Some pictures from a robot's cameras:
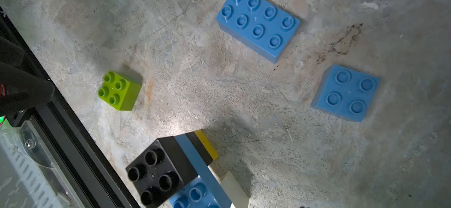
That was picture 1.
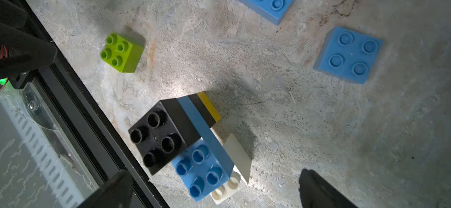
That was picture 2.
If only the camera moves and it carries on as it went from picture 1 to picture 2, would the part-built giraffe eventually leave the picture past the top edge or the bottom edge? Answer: the top edge
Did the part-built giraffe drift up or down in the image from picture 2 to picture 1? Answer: down
